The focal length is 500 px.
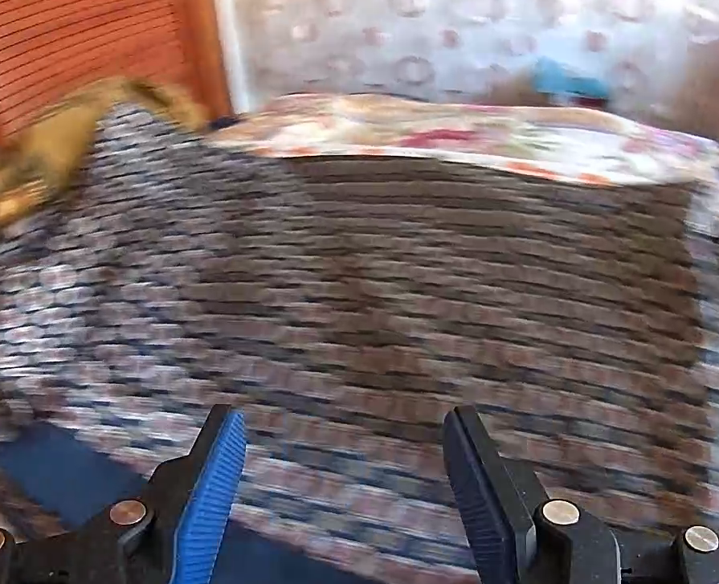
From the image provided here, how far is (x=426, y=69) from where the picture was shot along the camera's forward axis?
1.996 meters

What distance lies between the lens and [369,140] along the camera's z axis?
48.71 inches

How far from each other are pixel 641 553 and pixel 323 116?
1.409m

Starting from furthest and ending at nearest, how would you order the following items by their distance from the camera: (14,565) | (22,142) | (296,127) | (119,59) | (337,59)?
(337,59) → (296,127) → (119,59) → (22,142) → (14,565)

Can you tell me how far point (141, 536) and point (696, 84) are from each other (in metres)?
2.257

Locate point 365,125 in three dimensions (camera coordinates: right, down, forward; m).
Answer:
(0.019, -0.448, 1.314)

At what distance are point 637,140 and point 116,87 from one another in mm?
1296

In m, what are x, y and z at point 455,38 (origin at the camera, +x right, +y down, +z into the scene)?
(0.401, -1.047, 1.885)

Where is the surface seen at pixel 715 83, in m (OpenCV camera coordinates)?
(1.459, -0.851, 1.554)

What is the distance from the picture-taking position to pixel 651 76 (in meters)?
1.658

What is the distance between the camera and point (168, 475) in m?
0.084

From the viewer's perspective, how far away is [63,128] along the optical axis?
422 millimetres

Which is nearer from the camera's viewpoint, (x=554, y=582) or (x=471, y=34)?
(x=554, y=582)

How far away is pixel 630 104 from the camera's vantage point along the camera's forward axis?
1.757m

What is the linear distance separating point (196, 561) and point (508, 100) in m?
2.176

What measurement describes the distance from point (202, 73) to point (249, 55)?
0.991 meters

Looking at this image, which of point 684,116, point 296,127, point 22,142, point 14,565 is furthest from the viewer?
point 684,116

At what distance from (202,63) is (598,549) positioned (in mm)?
1538

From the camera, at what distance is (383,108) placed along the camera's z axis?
144.7cm

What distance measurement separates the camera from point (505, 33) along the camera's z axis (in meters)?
1.810

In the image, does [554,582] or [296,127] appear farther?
[296,127]

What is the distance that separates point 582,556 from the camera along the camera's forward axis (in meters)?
0.062

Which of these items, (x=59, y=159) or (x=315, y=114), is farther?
(x=315, y=114)
